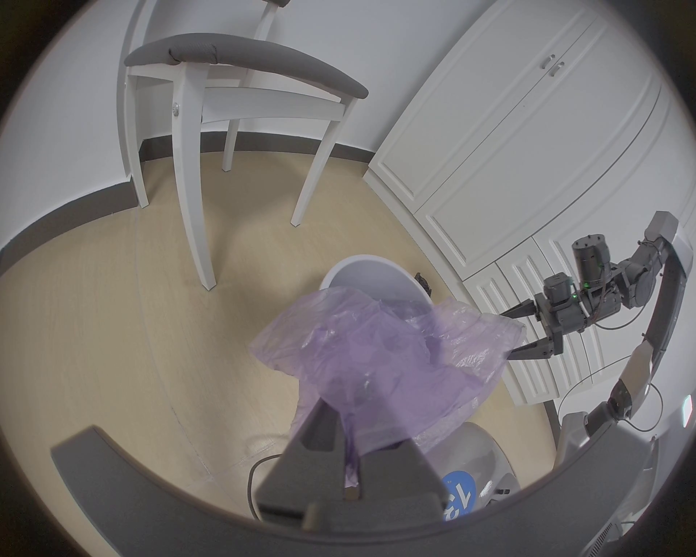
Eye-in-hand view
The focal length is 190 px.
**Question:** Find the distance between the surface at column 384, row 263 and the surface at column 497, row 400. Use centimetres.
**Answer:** Approximately 94.1 cm.

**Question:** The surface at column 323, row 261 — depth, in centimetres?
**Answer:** It's about 58.0 cm away.

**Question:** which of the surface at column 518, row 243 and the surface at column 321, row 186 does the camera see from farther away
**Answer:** the surface at column 321, row 186

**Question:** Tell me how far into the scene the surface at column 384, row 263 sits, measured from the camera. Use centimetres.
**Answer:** 32.6 cm, roughly.

